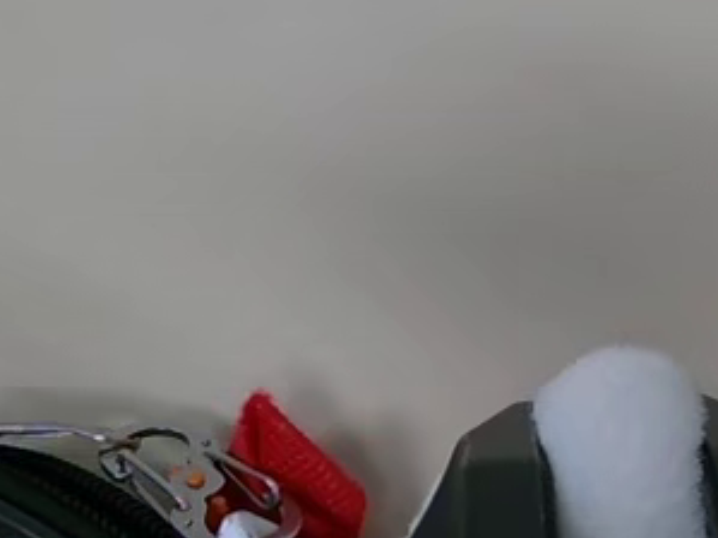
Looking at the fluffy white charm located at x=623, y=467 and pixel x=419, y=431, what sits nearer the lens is the fluffy white charm located at x=623, y=467.
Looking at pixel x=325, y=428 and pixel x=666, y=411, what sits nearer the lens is pixel x=666, y=411.
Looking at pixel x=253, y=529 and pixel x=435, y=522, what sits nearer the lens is pixel x=435, y=522.
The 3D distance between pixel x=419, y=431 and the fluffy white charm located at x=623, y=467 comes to 1.7 inches.
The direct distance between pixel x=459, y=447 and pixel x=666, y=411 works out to 0.7 inches.
